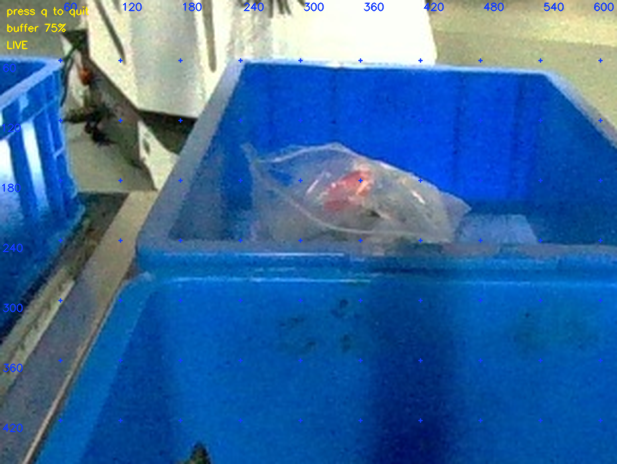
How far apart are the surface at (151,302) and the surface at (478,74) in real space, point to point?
56.4 cm

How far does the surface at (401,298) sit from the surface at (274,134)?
49.6 cm

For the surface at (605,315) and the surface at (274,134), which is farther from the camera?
the surface at (274,134)

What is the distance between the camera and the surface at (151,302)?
42.3 cm

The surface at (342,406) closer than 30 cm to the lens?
no

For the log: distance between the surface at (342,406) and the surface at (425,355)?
5.6 cm

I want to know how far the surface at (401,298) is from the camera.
43.2 cm

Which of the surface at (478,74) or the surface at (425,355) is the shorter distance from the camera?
the surface at (425,355)

